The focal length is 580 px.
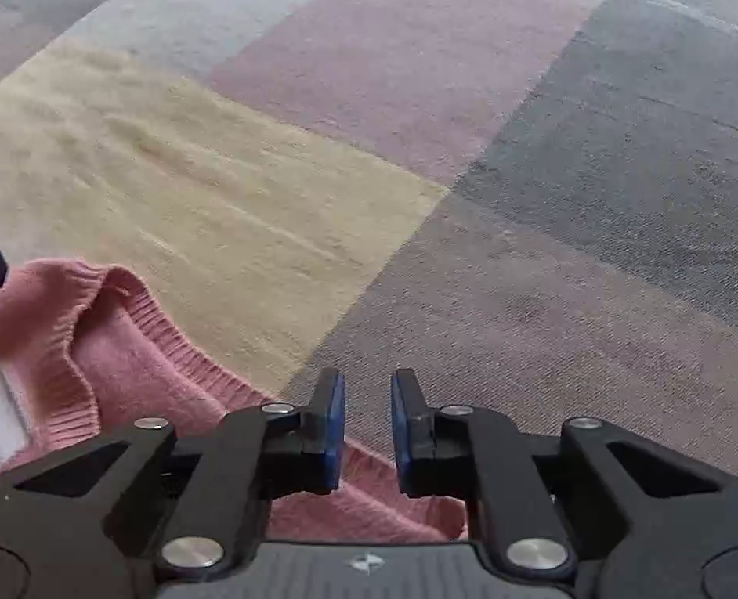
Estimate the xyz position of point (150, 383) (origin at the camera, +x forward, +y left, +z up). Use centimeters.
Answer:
(22.3, 8.8, -3.5)

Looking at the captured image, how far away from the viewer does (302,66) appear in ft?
1.070

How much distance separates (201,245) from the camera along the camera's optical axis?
26.3 centimetres

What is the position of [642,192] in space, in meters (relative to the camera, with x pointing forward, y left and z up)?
(0.254, -0.130, 0.049)

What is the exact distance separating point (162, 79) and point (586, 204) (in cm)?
26.1

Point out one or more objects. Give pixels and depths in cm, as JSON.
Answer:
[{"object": "pink fabric", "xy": [137, 354], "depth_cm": 23.1}]

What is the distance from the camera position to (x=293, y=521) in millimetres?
191

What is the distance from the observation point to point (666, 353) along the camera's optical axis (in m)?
0.211

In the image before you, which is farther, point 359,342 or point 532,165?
point 532,165

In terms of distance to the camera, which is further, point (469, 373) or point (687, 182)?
point (687, 182)

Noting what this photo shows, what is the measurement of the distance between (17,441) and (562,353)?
0.750 feet

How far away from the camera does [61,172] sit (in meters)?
0.301

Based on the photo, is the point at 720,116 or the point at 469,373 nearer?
the point at 469,373

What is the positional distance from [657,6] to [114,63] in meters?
0.386

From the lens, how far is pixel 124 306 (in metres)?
0.246

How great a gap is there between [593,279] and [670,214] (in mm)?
57

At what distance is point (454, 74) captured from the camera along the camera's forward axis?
31.1 cm

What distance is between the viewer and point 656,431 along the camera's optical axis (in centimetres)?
19.6
